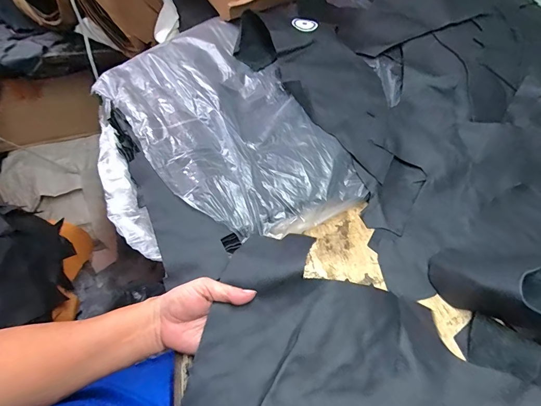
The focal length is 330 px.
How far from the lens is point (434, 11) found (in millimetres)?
492

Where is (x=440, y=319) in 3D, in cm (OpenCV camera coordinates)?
(19.1, 13.0, 36.6)

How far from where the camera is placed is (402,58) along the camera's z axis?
0.507 meters

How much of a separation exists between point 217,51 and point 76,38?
1.361ft

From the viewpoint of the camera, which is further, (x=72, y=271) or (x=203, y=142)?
(x=72, y=271)

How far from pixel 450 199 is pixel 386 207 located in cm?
8.6

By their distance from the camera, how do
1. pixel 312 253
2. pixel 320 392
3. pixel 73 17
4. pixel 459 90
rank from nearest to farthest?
pixel 320 392
pixel 312 253
pixel 459 90
pixel 73 17

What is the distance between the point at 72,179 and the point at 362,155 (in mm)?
922

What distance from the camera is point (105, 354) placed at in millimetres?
319

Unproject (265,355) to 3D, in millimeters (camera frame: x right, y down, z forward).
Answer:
(-5, 154, 329)

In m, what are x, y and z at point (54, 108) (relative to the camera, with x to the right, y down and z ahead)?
(-0.680, -0.299, 1.027)

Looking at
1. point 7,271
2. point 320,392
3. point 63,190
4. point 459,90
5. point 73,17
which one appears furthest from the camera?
point 63,190

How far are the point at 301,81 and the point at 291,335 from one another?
14.07 inches

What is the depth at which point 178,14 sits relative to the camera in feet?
2.180

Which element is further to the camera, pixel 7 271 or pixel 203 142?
pixel 7 271

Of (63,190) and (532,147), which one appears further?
(63,190)

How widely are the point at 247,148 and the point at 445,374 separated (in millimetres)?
336

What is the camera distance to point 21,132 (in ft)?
3.399

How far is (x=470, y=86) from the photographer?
1.536 feet

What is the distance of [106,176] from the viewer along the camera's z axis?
19.08 inches

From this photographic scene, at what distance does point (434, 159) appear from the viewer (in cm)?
46.3

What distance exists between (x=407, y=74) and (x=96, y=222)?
1.018m

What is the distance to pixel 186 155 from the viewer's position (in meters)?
0.420
